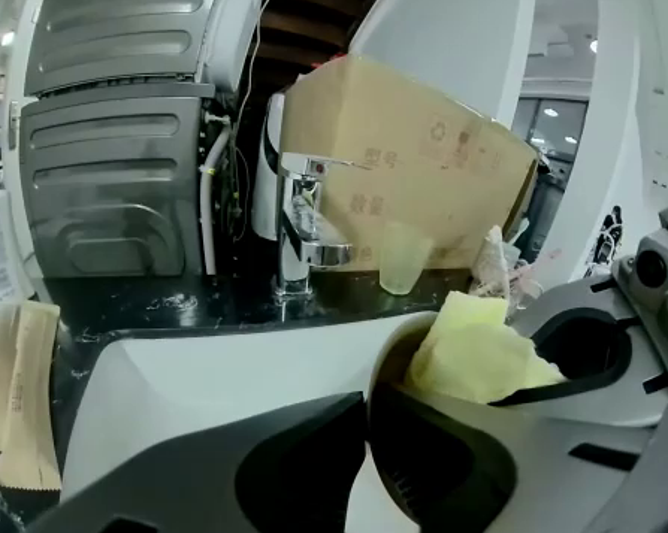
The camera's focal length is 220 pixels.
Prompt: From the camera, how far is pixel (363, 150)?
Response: Relative to the camera, pixel (363, 150) sits at a depth of 30.0cm.

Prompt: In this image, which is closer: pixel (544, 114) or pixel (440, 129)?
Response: Out of pixel (544, 114) and pixel (440, 129), closest to the camera is pixel (440, 129).

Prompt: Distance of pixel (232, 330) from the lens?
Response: Pixel (232, 330) appears at a camera distance of 23.1cm.

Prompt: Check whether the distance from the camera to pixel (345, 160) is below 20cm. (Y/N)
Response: N

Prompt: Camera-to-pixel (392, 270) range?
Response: Pixel (392, 270) lies at roughly 32.8cm from the camera.

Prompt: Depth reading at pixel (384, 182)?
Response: Pixel (384, 182) has a depth from the camera of 33.7cm.

